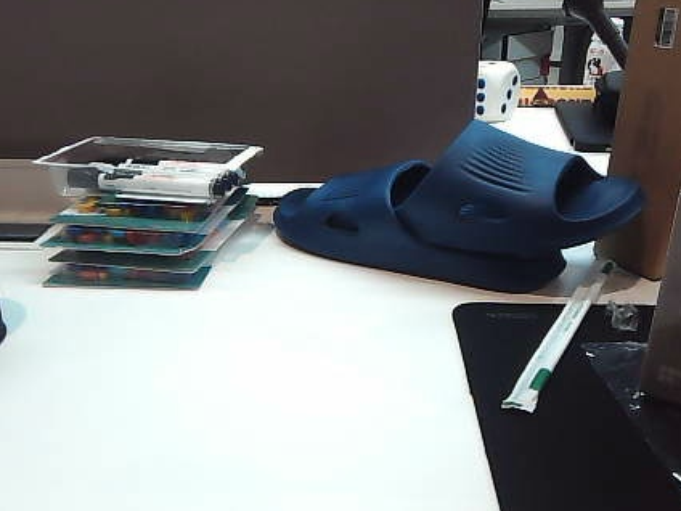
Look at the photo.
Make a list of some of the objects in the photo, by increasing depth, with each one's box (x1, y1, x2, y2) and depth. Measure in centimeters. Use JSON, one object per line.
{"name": "pen", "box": [501, 260, 615, 413], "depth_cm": 46.6}
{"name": "clear plastic wrapper", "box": [606, 302, 641, 333], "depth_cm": 53.1}
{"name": "blue slipper", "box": [275, 121, 641, 292], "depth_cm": 56.7}
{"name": "white dice", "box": [474, 61, 520, 122], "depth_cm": 114.5}

